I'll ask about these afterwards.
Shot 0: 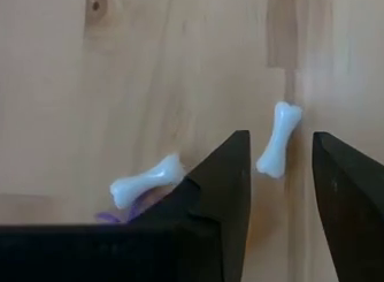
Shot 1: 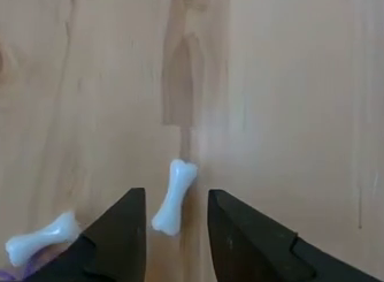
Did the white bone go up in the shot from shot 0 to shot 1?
No
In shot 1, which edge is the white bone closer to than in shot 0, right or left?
Left
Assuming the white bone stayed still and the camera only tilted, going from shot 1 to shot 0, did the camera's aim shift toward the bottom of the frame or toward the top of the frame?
Toward the bottom of the frame
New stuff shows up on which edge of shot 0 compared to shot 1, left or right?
Left
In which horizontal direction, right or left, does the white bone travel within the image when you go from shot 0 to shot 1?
Left
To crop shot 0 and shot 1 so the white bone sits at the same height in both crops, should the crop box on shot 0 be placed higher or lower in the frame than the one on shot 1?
Higher
